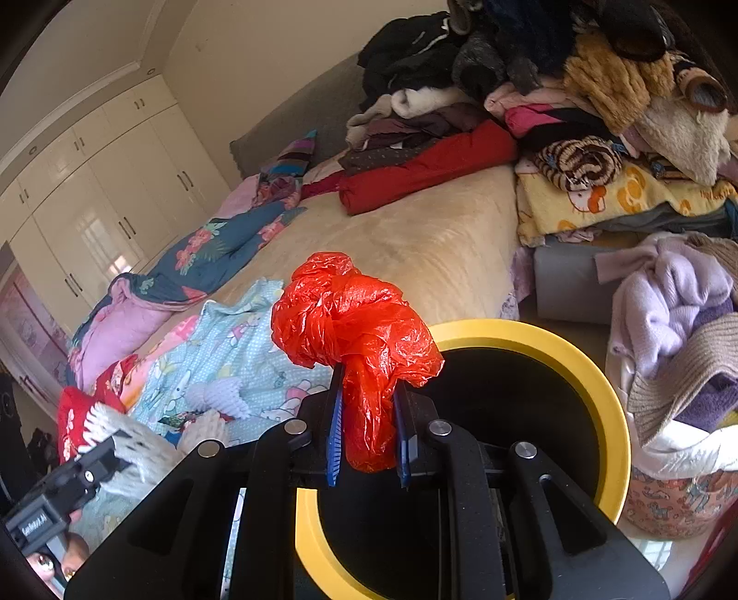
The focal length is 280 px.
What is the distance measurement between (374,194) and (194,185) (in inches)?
107.66

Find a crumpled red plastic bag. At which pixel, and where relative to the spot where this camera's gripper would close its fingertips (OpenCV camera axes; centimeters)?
[351, 319], offset (-0.8, -2.9, 0.0)

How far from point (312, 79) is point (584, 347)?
78.42 inches

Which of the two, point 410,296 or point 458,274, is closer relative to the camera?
point 410,296

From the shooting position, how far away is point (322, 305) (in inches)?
5.47

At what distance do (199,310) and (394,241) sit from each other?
2.394 ft

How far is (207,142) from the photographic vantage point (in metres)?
2.352

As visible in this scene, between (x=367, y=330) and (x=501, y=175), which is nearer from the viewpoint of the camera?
(x=367, y=330)

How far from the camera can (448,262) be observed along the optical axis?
0.447m

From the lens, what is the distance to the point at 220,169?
2595mm

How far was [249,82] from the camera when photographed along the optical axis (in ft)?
5.188

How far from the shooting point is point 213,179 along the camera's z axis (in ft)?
8.537

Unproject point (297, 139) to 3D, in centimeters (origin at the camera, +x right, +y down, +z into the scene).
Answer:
(-44.0, -104.1, 154.7)

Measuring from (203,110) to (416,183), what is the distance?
2761mm

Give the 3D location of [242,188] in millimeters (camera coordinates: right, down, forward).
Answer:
(-707, -654, 1408)

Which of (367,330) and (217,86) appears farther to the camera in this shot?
(217,86)

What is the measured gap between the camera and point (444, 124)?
669 mm

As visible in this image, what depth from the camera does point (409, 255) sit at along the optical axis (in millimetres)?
462
